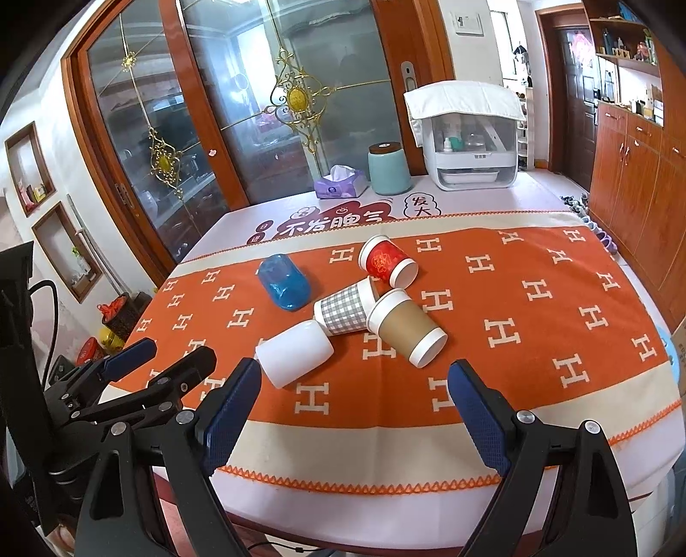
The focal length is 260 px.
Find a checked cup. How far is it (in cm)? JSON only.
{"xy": [344, 306], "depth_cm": 34.7}
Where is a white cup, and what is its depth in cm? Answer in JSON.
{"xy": [294, 352], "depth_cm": 32.4}
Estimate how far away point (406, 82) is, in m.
0.59
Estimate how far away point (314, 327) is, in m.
0.34
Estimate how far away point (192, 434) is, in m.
0.07
